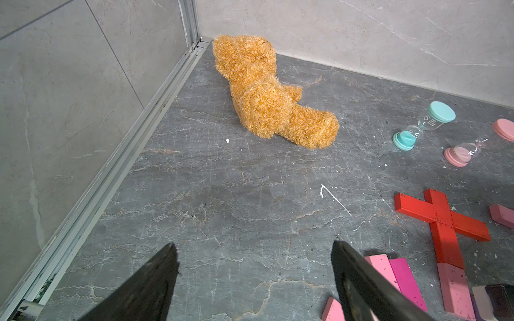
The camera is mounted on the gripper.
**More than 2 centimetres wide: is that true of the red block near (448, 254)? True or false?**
True

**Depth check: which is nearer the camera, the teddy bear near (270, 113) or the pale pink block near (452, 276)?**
The teddy bear

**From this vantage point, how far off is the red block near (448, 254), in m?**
0.278 metres

